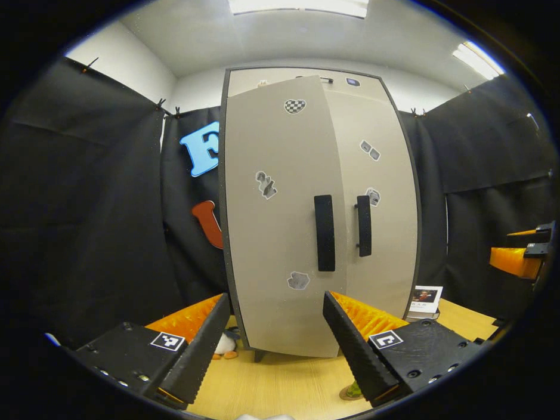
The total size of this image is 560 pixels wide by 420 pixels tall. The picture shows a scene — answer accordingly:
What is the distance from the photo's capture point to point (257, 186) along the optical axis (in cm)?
41.1

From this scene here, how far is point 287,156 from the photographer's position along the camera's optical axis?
1.269 ft

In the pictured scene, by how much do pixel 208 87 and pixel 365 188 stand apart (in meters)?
1.703

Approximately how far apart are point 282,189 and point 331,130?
0.170 m

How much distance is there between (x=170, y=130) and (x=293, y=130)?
950mm

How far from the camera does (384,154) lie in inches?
16.49

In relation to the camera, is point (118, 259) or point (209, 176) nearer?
point (118, 259)

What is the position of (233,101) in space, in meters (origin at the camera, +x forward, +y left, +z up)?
(0.414, 0.120, 0.317)

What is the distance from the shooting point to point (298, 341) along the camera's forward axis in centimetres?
38.6

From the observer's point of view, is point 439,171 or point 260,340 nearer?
point 260,340

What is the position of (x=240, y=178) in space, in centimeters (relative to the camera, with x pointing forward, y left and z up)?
(41.7, 8.9, 7.9)

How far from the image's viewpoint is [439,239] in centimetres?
92.5

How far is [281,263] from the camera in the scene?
40.5 centimetres

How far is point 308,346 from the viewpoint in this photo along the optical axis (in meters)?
0.378

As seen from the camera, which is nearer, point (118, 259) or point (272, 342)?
point (272, 342)

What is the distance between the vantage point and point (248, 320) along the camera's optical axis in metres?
0.411

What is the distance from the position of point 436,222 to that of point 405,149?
34.69 inches
